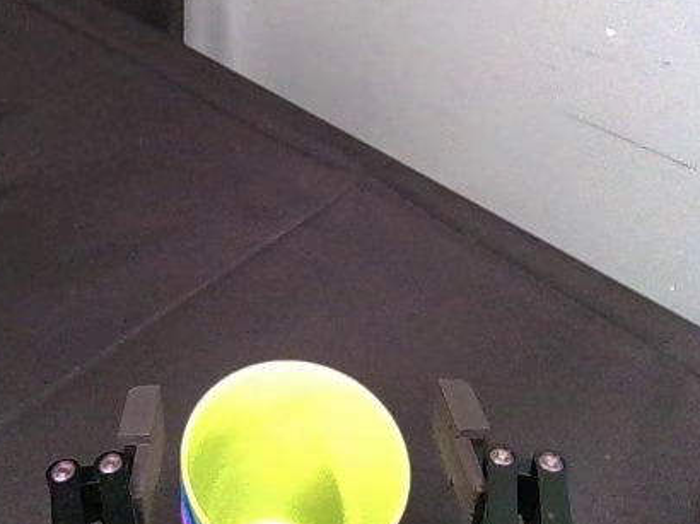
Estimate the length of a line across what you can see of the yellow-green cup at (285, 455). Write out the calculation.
Physical size ≈ 6.7 cm
Endpoints: (182, 464), (403, 445)
Size in pixels = √((403 - 182)² + (464 - 445)²) = 222 px
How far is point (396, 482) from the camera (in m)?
0.199
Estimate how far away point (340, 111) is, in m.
0.868
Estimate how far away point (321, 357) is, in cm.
34.3
